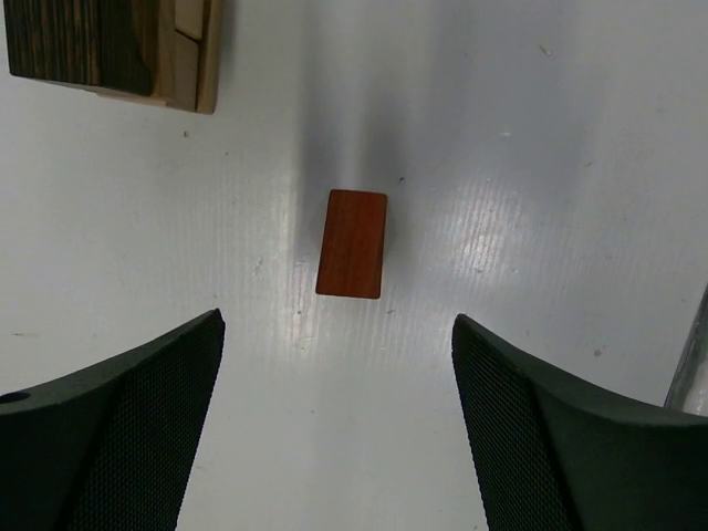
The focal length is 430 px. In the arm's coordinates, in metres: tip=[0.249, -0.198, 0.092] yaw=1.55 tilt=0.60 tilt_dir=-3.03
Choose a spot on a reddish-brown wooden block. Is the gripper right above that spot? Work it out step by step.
Reddish-brown wooden block: at (355, 226)
Going straight down, the gripper lands at: (349, 279)
Error right in the image ≈ 0.002 m
Error up in the image ≈ 0.020 m
Image right, in the arm's axes = (cos(yaw), sin(yaw)) = (cos(1.55), sin(1.55)) = (0.021, 1.000)
Image up, in the arm's axes = (-sin(yaw), cos(yaw)) = (-1.000, 0.021)
Move = error right · image right + error up · image up = 0.002 · (0.021, 1.000) + 0.020 · (-1.000, 0.021) = (-0.020, 0.002) m
New position = tip + move = (0.249, -0.198) + (-0.020, 0.002) = (0.229, -0.196) m
Distance to move = √((-0.020)² + 0.002²) = 0.02010 m
Lined up (within 0.02 m)? 0.02010 ≥ 0.02, so no
